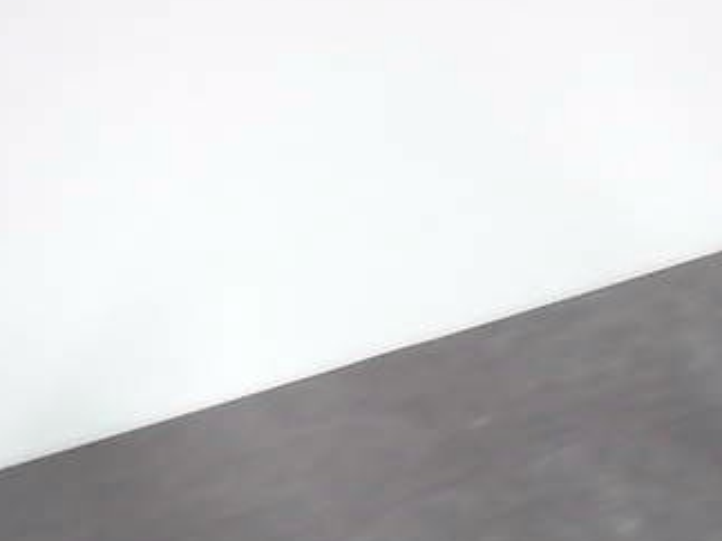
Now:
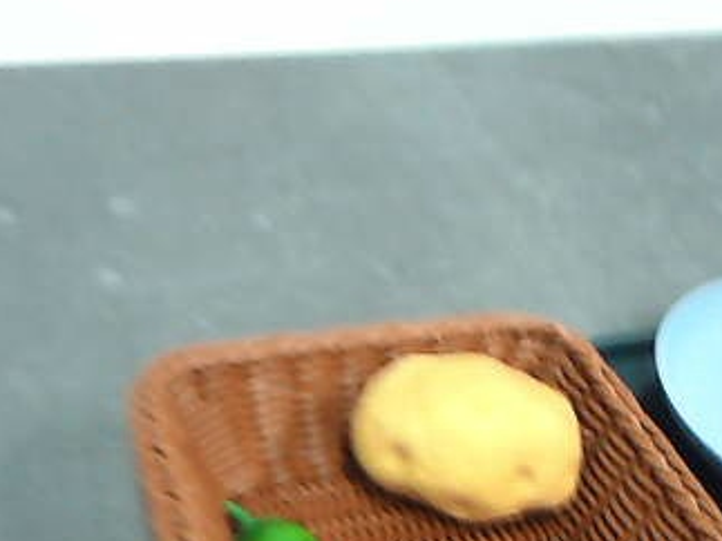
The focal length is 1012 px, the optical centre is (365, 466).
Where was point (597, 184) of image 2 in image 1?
[434, 531]
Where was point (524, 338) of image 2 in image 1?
out of view
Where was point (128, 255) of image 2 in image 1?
out of view
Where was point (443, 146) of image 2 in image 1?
[273, 519]
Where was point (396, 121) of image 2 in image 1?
[225, 499]
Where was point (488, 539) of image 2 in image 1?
out of view
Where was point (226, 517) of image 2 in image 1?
out of view
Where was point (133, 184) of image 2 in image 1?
out of view
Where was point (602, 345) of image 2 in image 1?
out of view
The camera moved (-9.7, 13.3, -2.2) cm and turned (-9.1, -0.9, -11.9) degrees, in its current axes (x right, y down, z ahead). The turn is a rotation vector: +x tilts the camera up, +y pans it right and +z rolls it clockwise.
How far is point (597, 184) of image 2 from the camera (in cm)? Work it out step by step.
In image 1: (434, 531)
Lens distortion: small
Corrected for the turn = (434, 531) rotated by (9.1, 0.9, 11.9) degrees = (452, 386)
Parallax in y = 386 - 184 = 202 px
Pixels from centre = 386 - 466 = -80 px
Depth = (focal length * move down - pixels from centre * move ahead) / parallax = (1012 * 13.3 - (-80) * (-2.2)) / 202 = (13459.6 - 176) / 202 = 13283.6 / 202 = 65.8 cm
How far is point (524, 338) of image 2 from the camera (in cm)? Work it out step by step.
In image 1: out of view, so can't triangulate
Depth by eye: about 42.8 cm
